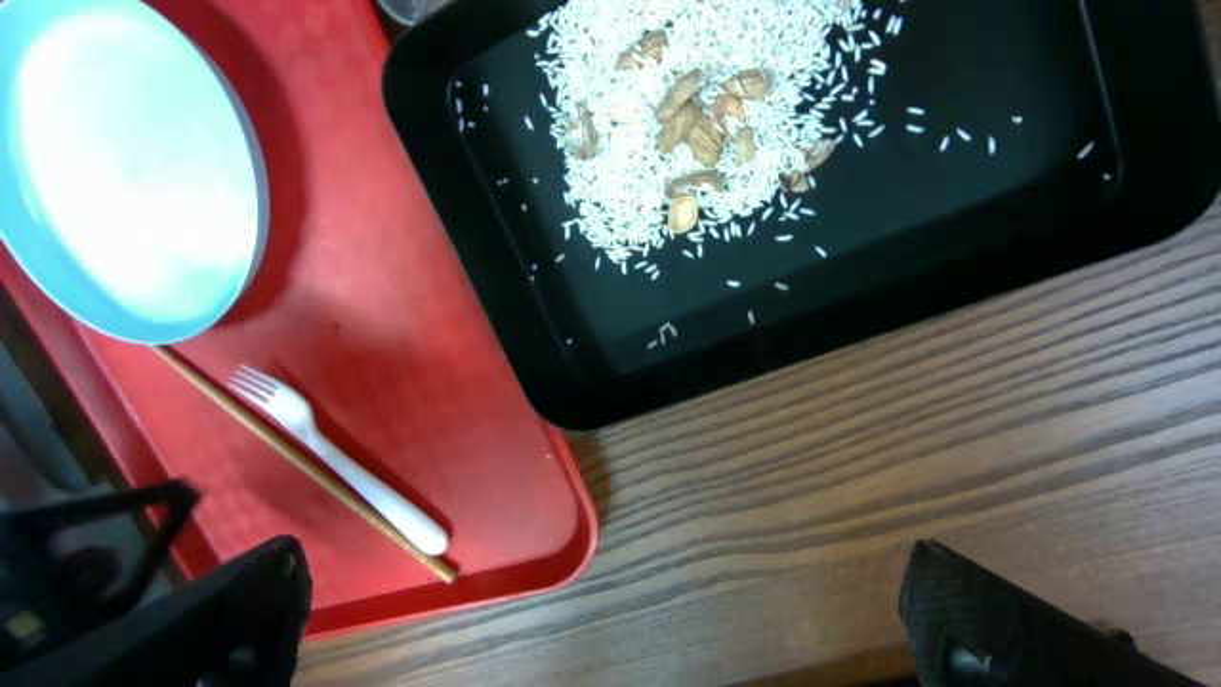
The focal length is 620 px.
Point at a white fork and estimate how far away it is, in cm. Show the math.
Pixel: (273, 397)
Opposite edges: (239, 368), (448, 547)
Size in pixels = sqrt((448 - 239)**2 + (547 - 368)**2) = 275 px
True size ~ 16.3 cm
Depth = focal length * true size / size in pixels = 620 * 16.3 / 275 = 36.7 cm
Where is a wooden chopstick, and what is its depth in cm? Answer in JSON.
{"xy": [214, 392], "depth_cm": 37.2}
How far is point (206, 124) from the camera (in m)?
0.318
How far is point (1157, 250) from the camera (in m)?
0.246
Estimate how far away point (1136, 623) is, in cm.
29.2
